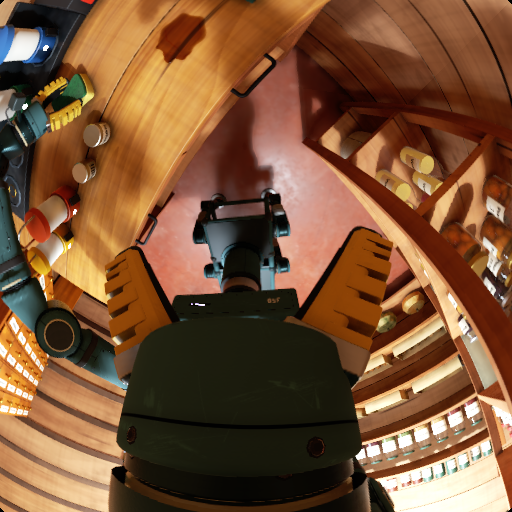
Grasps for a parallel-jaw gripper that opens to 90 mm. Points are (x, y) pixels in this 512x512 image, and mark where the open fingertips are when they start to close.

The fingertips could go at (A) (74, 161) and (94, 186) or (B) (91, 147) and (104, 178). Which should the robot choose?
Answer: A

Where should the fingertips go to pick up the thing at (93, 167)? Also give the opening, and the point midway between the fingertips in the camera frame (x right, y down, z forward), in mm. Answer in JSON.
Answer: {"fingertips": [[82, 155], [93, 181]], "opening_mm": 67, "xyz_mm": [-367, -191, 345]}

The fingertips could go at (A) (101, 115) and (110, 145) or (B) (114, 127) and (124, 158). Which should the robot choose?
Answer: A

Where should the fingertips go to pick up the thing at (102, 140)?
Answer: [[98, 117], [103, 148]]

